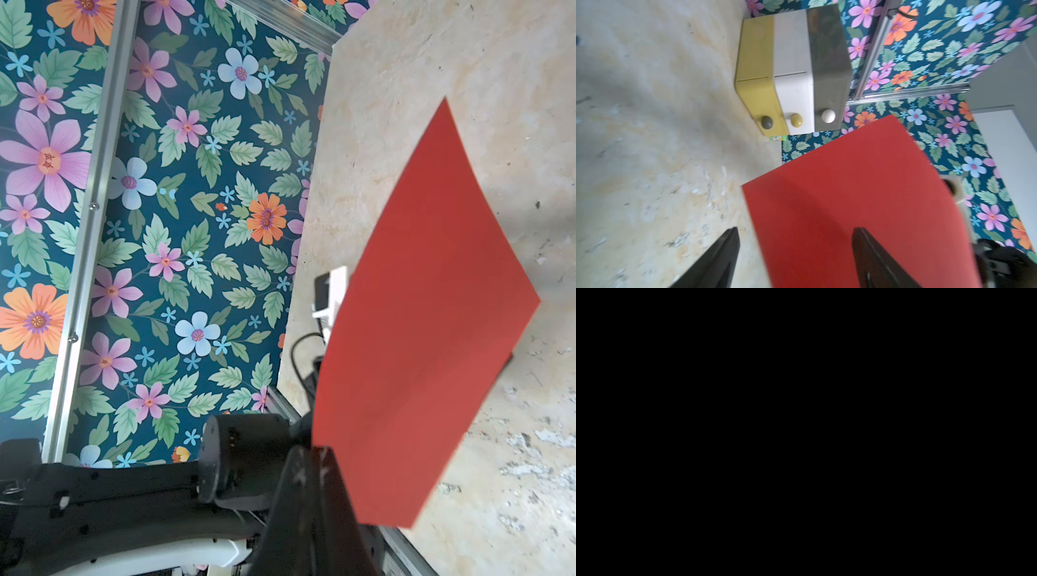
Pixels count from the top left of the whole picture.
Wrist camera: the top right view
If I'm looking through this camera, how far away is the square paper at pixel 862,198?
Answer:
11.3 centimeters
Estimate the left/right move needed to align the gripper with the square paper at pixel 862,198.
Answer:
4.5 centimeters to the right
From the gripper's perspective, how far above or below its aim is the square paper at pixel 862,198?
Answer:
0.4 centimeters up
